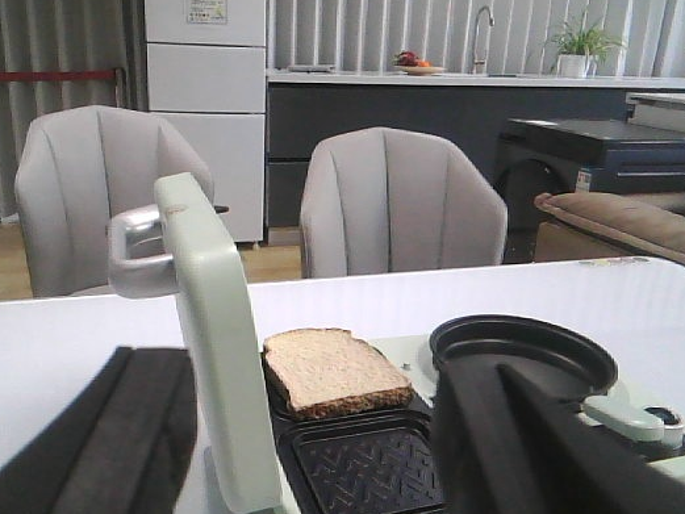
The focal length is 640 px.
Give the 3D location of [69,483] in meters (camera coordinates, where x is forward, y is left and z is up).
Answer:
(0.078, 0.033, -0.027)

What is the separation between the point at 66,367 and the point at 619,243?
1475 millimetres

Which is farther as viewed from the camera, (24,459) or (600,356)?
(600,356)

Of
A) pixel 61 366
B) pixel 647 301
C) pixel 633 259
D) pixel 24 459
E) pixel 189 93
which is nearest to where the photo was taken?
pixel 24 459

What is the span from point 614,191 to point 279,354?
1833 mm

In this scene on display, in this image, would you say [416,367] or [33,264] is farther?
[33,264]

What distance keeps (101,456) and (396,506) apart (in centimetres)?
37.5

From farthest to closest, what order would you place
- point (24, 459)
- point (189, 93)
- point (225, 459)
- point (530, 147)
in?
point (189, 93), point (530, 147), point (225, 459), point (24, 459)

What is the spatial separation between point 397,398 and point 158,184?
0.257 metres

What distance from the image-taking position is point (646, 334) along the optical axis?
848 mm

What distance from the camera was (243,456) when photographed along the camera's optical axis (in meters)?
0.347

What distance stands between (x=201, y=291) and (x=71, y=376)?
0.437 meters

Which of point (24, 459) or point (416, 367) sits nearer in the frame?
point (24, 459)

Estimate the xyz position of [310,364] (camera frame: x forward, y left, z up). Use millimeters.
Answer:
(570, 28, -95)

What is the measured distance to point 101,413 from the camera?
0.092 m

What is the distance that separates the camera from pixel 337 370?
564mm

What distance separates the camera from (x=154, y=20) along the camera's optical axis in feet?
9.834

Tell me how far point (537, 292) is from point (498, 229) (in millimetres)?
479

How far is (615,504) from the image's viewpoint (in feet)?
0.235

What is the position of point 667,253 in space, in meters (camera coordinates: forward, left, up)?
(1.652, -0.806, 0.010)

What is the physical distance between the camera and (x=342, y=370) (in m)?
0.564

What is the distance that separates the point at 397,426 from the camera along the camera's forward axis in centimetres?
51.4

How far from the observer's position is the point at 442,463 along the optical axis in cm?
10.9
